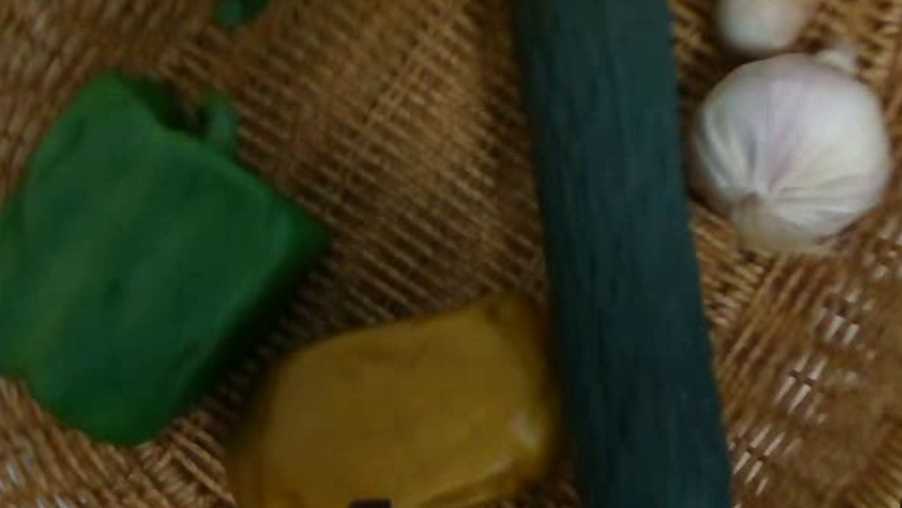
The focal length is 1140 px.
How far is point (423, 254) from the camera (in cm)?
32.7
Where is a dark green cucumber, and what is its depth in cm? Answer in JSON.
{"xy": [625, 323], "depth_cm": 26.1}
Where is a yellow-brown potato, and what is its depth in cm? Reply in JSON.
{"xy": [400, 418], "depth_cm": 27.8}
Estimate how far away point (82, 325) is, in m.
0.265
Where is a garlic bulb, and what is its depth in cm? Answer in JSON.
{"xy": [787, 146], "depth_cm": 28.1}
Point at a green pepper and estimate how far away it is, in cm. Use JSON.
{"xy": [125, 286], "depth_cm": 26.4}
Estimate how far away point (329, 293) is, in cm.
32.8
